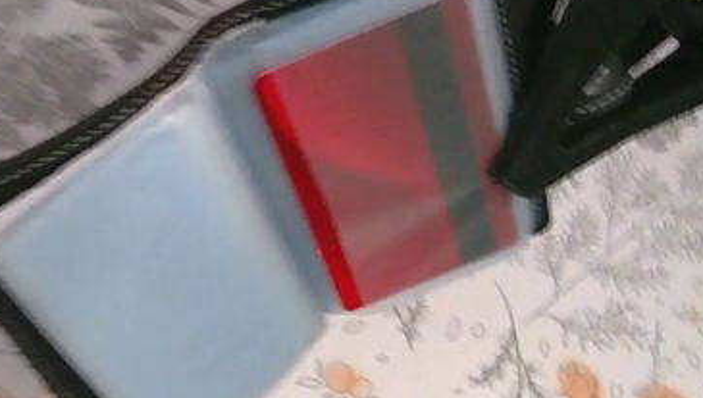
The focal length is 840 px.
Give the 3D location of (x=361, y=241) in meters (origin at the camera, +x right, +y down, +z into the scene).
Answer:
(0.002, 0.011, 0.228)

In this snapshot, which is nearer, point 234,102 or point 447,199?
point 234,102

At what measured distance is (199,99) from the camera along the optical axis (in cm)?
18.7

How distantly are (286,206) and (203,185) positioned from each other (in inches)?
1.16

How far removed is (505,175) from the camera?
227mm

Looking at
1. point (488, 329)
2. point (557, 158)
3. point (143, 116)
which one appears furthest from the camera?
point (488, 329)

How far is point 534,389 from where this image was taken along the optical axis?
1.250ft

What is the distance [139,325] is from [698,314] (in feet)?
1.028

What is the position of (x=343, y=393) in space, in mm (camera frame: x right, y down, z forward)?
(-5, 80, 355)

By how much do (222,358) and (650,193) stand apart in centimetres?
30.5

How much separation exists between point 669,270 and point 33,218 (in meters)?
0.342

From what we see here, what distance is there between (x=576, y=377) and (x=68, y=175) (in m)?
0.279

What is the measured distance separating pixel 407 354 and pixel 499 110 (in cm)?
17.7

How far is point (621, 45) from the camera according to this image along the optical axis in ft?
0.697

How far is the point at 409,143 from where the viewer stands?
215 millimetres

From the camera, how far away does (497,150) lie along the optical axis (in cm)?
22.7

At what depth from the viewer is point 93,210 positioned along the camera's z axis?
0.579 feet

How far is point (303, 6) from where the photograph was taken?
7.68 inches

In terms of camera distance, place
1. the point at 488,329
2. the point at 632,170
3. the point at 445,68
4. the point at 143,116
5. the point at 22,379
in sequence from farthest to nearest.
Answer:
the point at 632,170, the point at 488,329, the point at 22,379, the point at 445,68, the point at 143,116

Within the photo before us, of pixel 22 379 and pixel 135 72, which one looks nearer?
pixel 22 379

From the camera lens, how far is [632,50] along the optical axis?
9.27 inches

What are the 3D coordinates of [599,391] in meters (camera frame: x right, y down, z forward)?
(0.105, 0.083, 0.389)

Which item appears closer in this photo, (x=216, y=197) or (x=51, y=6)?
(x=216, y=197)
